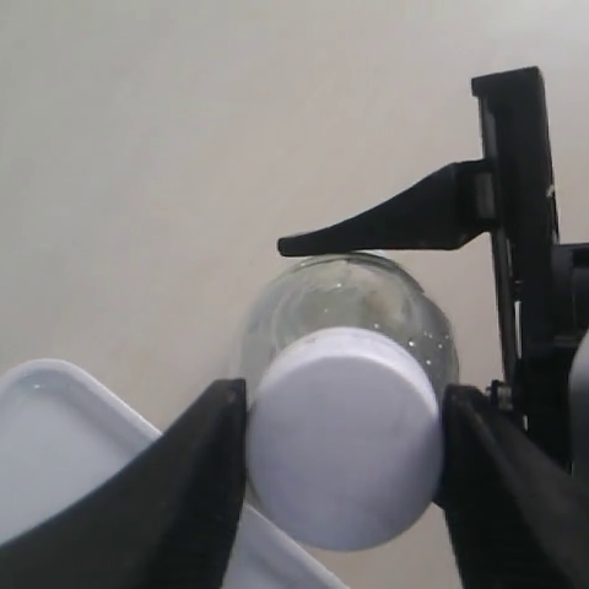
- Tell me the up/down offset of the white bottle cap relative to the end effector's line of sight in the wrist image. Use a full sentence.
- According to the wrist camera, the white bottle cap sits relative to the claw's center line at 11 mm up.
